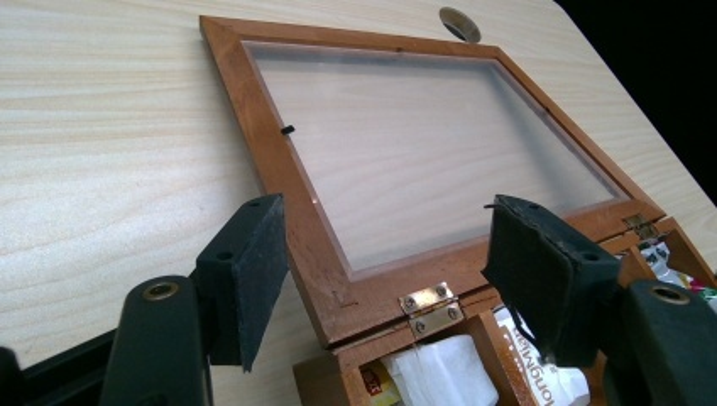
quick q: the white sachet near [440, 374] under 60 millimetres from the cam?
No.
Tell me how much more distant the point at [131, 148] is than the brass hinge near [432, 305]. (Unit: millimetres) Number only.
33
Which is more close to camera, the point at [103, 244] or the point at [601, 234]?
point at [103, 244]
